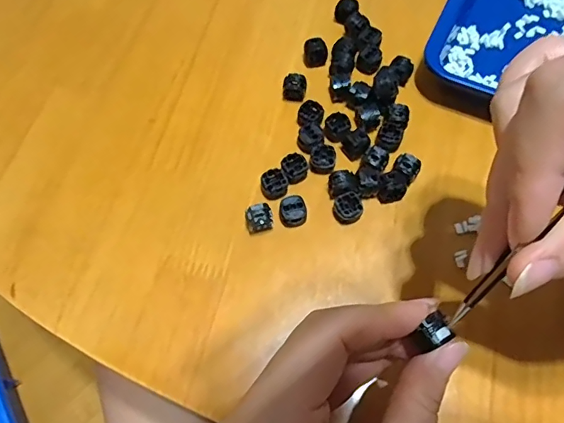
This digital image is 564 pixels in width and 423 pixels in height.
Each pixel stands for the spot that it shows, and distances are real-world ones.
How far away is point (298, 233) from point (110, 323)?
0.374 ft

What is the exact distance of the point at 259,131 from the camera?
303 mm

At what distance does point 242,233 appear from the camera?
274mm

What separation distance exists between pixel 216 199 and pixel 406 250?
0.381ft

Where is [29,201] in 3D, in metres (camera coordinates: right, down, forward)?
(-0.154, -0.006, 0.285)

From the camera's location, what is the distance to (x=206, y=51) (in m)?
0.34

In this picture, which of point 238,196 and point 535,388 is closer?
point 535,388

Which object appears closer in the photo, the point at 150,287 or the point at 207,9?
the point at 150,287

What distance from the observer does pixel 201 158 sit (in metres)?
0.30

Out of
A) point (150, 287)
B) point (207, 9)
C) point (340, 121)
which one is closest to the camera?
point (150, 287)

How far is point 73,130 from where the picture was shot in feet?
1.01

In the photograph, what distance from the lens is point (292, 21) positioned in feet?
1.14

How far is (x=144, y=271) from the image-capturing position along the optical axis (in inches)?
10.46

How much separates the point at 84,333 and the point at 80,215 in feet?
0.24

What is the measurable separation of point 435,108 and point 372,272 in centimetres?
12.3

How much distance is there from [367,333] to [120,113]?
0.23m

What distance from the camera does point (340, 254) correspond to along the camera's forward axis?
0.883 ft

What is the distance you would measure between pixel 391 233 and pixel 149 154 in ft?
0.52

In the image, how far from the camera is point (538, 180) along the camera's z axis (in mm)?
127

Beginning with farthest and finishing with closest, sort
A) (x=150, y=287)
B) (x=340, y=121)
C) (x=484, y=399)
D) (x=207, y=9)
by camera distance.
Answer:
(x=207, y=9) > (x=340, y=121) > (x=150, y=287) > (x=484, y=399)

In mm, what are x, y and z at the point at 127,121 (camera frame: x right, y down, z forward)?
(-102, -59, 310)

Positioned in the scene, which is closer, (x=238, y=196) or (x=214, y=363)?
(x=214, y=363)

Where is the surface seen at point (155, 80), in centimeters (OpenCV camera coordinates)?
(-8.7, -9.1, 32.4)
